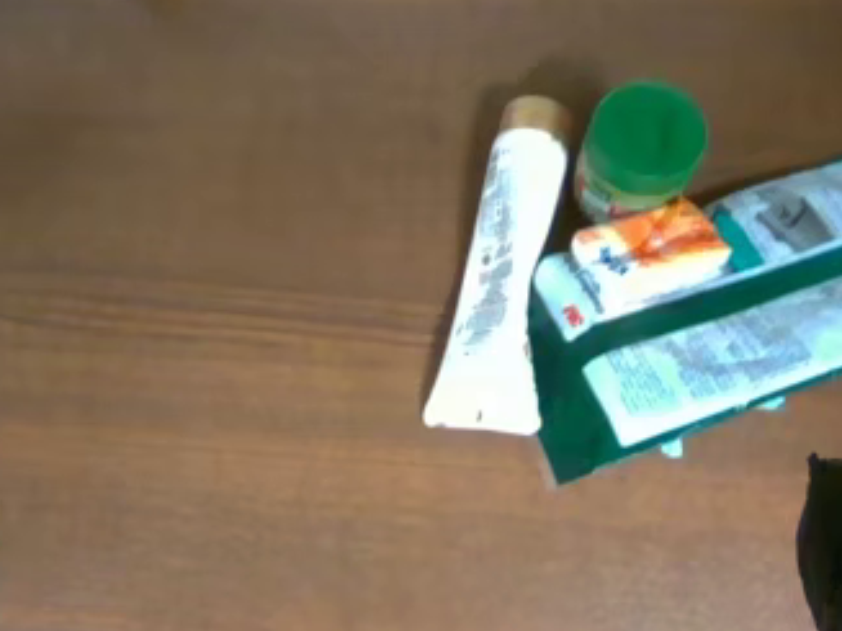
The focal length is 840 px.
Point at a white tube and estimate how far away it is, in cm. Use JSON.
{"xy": [485, 397], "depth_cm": 47.1}
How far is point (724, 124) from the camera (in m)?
0.58
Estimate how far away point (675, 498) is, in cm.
47.8
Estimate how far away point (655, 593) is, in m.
0.46
